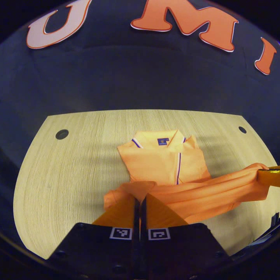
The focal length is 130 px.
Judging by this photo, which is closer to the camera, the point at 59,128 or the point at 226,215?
the point at 226,215

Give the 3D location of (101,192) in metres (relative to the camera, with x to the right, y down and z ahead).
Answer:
(-0.100, 0.151, 0.283)

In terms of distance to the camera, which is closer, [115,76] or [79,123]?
[115,76]

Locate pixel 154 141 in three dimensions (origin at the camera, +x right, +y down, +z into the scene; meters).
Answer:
(0.048, 0.005, 0.417)

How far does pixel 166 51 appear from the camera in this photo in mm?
282

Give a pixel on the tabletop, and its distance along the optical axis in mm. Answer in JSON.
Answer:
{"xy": [66, 175], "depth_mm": 307}

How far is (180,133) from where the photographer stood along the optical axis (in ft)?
1.432

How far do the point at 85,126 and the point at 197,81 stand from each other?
473 mm

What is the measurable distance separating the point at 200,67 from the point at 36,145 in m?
0.691

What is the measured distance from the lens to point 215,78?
34.1cm

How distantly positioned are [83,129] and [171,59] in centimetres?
43.2

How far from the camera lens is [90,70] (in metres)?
0.345

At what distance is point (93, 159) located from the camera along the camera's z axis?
0.358m

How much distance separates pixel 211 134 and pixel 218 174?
18.6 centimetres

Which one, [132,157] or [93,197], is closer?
[93,197]

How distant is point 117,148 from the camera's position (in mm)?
393

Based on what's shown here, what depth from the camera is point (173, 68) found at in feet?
1.086

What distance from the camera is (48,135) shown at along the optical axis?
42.2cm
